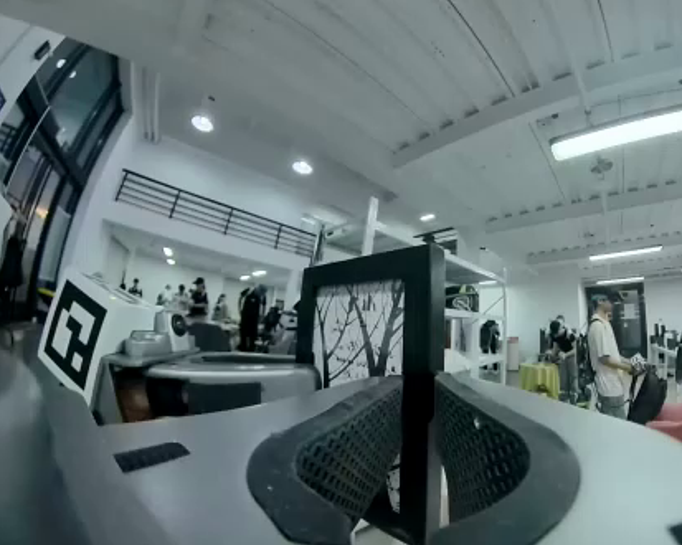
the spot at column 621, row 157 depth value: 1.24 m
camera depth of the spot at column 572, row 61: 0.75 m
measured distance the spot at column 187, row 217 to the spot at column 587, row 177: 8.54 m
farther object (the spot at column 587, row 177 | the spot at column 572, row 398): the spot at column 572, row 398
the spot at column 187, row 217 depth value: 6.75 m
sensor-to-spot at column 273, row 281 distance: 8.62 m
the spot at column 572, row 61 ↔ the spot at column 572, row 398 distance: 4.28 m
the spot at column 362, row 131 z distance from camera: 2.09 m
